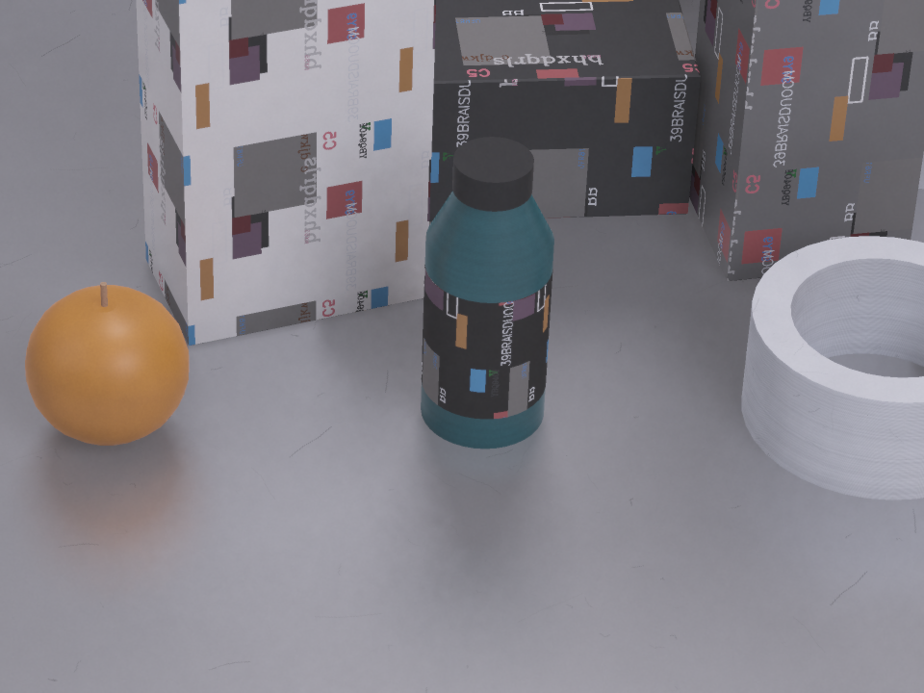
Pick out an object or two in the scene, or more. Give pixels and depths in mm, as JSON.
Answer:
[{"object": "box", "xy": [571, 99], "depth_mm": 1298}]

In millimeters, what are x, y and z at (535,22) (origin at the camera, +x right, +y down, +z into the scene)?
(31, -137, 1325)

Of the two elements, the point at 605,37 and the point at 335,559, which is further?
the point at 605,37

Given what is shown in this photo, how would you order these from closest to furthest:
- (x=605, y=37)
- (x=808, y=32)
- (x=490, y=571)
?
(x=490, y=571) < (x=808, y=32) < (x=605, y=37)

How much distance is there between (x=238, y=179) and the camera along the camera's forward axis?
3.991 feet

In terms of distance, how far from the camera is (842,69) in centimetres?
124.8

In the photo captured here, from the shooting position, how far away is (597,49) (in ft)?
4.298

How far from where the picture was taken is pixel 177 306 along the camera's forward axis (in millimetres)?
1262

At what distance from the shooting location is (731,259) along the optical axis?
1296 millimetres

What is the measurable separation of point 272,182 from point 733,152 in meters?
0.192

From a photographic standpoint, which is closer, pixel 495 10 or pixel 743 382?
pixel 743 382

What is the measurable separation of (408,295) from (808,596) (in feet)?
0.751

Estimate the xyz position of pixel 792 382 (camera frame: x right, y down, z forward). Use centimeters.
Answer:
(12.5, 1.4, 118.4)

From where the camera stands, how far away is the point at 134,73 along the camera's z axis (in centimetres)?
141.4

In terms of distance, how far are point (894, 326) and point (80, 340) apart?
1.079ft

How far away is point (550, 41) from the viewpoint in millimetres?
1314

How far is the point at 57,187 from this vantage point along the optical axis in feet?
4.405

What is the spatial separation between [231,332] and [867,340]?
257mm
